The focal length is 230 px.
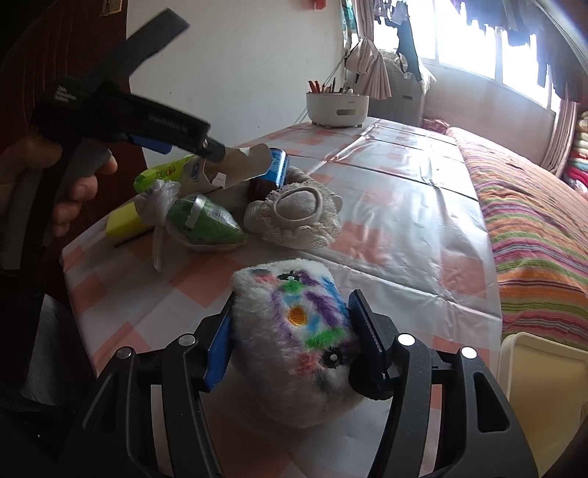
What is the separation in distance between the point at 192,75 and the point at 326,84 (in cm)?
95.0

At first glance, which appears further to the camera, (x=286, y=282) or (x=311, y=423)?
(x=286, y=282)

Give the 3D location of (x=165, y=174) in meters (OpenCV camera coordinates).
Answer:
(-0.201, -0.102, 0.297)

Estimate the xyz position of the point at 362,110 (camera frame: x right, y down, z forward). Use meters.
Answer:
(0.223, -0.439, 0.645)

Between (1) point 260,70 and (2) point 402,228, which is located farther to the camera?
(1) point 260,70

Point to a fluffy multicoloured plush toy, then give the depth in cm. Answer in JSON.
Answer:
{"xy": [294, 342], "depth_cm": 8.2}

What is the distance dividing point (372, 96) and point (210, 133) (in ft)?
4.58

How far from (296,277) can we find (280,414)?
0.07m

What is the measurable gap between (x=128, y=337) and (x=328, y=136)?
2.010 ft

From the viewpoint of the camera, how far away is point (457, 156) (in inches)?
19.84

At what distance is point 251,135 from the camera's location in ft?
2.70

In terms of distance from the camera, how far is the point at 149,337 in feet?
0.46

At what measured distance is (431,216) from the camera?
0.855ft

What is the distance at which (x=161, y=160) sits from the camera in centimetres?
54.6

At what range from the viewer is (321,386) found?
0.238ft

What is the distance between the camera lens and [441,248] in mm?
212

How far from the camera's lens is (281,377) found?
0.07 m

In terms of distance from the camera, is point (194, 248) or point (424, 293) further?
point (194, 248)
